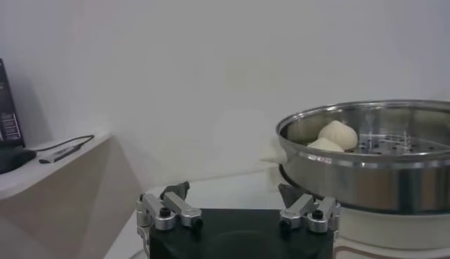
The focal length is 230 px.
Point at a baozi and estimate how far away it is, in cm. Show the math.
Pixel: (336, 131)
Endpoints: (324, 127), (357, 143)
Size in pixels = sqrt((357 - 324)^2 + (143 - 127)^2) = 37 px
Physical size ≈ 7.3 cm
Depth = focal length * physical size / size in pixels = 230 * 7.3 / 37 = 45.4 cm
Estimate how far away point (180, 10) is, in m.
0.615
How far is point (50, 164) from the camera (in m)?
0.482
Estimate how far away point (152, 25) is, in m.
0.625
